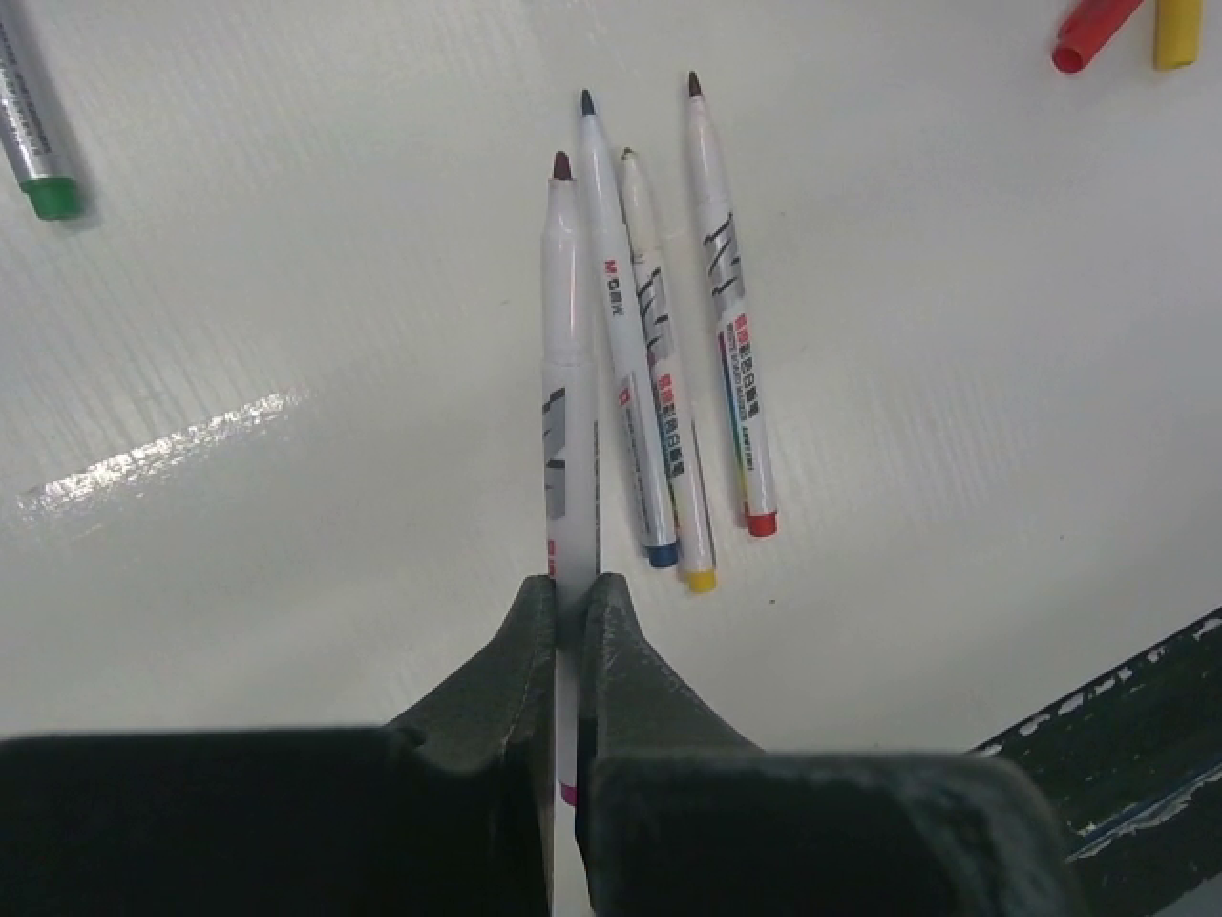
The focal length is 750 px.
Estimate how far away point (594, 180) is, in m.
0.20
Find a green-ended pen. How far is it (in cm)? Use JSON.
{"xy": [35, 153], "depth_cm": 16.6}
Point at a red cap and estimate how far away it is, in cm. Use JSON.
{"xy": [1083, 33], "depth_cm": 22.8}
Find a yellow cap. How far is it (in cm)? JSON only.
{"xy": [701, 581], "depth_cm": 22.7}
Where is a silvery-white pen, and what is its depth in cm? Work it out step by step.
Pixel: (600, 190)
Edge pixels: (584, 90), (662, 565)
Size in pixels = sqrt((662 - 584)^2 + (565 - 90)^2) = 481 px
Physical size: about 13.4 cm
Depth = focal length * physical size / size in pixels = 750 * 13.4 / 481 = 20.9 cm
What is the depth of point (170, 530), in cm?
19.3
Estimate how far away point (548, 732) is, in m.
0.08
